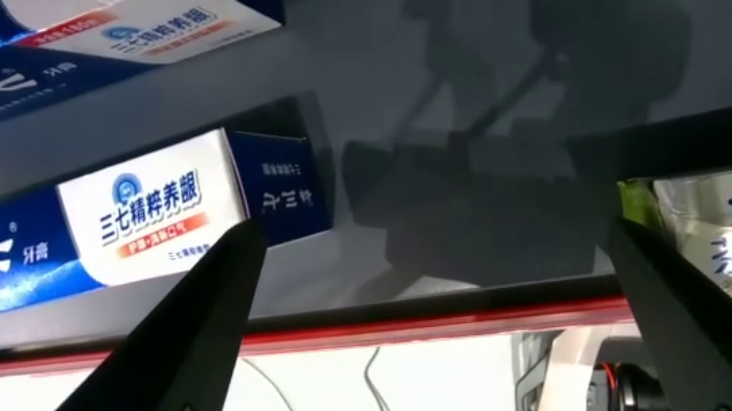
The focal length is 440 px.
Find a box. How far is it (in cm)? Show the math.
Pixel: (114, 229)
Endpoints: (123, 163), (155, 276)
Apparent size = sqrt((155 - 123)**2 + (276 - 163)**2) = 117 px
Real size ~ 3.8 cm
Depth = focal length * real size / apparent size = 440 * 3.8 / 117 = 14.3 cm
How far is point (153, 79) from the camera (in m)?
0.201
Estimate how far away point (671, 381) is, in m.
0.099
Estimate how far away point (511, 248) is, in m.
0.172
